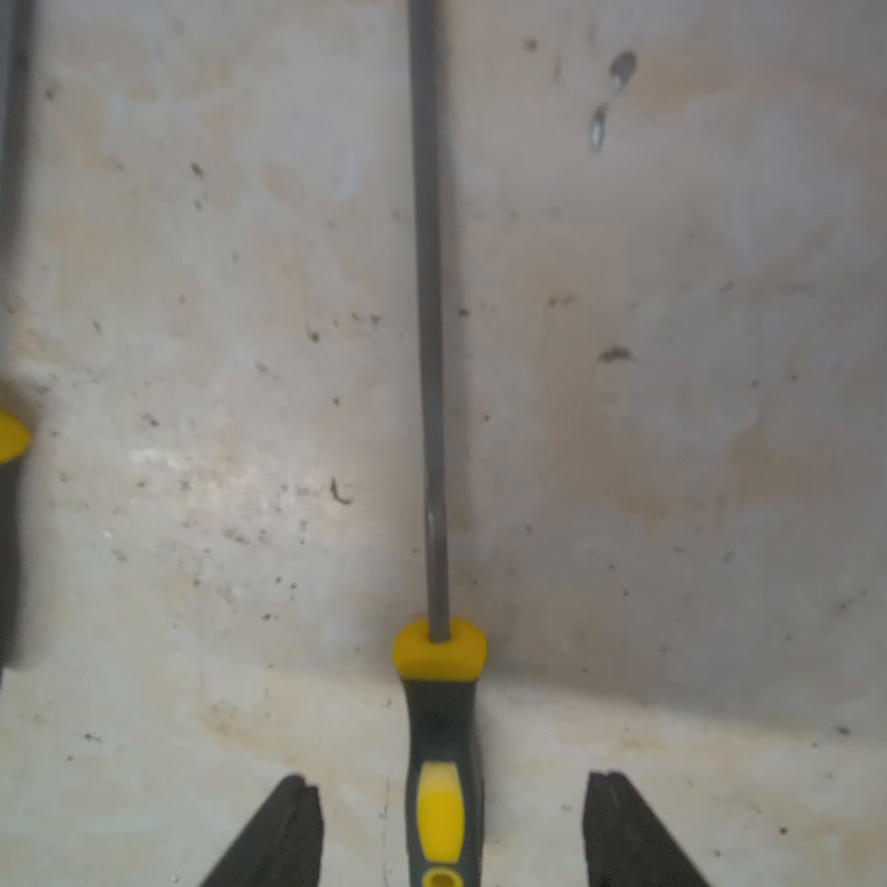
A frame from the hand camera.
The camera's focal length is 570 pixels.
Along the direction of approach, how far does the outermost file at 432,415 lie ahead of the tips? A rough figure will do. Write numbers in words.
Two centimetres.
in gripper frame, up/down to the outermost file at 432,415? A rough figure will do. Write numbers in words.
Five centimetres up.
